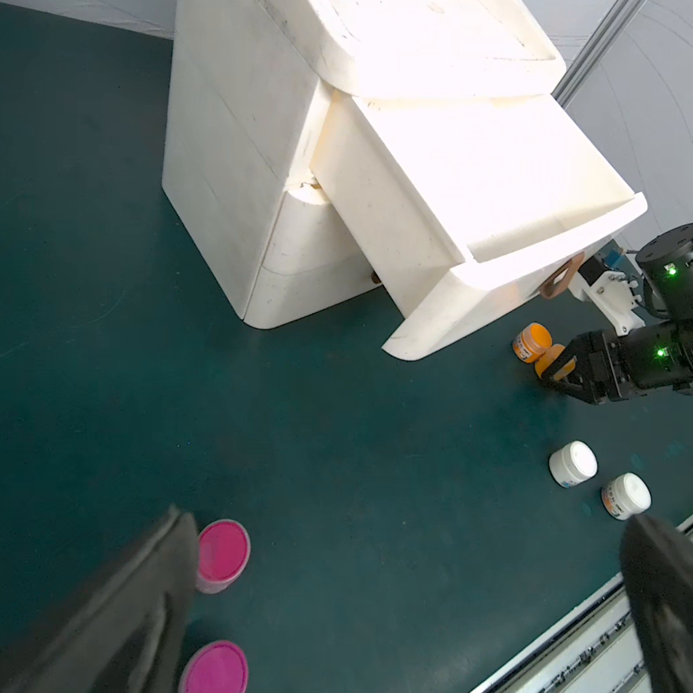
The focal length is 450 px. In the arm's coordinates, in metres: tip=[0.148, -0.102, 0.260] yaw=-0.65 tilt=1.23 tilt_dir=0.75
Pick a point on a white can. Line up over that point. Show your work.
White can: at (574, 464)
Going straight down, the gripper lands at: (232, 643)
Error right in the image ≈ 0.282 m
Error up in the image ≈ 0.141 m
Image right, in the arm's axes = (cos(yaw), sin(yaw)) = (cos(-0.65), sin(-0.65)) = (0.796, -0.605)
Image up, in the arm's axes = (-sin(yaw), cos(yaw)) = (0.605, 0.796)
Move = error right × image right + error up × image up = 0.282 × (0.796, -0.605) + 0.141 × (0.605, 0.796) = (0.310, -0.058) m
New position = tip + move = (0.148, -0.102) + (0.310, -0.058) = (0.458, -0.160) m
Length of the move = √(0.310² + (-0.058)²) = 0.315 m
Lined up already (within 0.02 m)? 0.315 ≥ 0.02, so no
